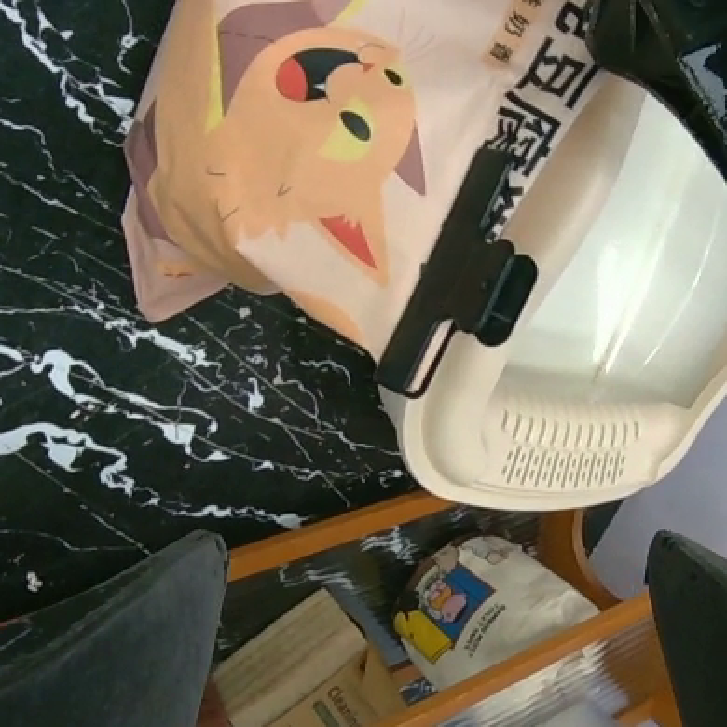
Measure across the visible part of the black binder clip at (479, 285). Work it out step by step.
Real span ≈ 4.1 cm
Opposite edges: (427, 261), (523, 306)
Span in pixels = √((523 − 427)² + (306 − 261)²) = 106 px
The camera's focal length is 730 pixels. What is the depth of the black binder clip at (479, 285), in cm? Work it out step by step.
Distance from the camera = focal length × real span ÷ span in pixels = 730 × 4.1 ÷ 106 = 28.2 cm
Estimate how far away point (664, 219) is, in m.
0.57
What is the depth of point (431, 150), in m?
0.28
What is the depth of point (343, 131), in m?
0.27
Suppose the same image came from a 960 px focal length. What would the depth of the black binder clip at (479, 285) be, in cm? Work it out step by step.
Distance from the camera = focal length × real span ÷ span in pixels = 960 × 4.1 ÷ 106 = 37.1 cm
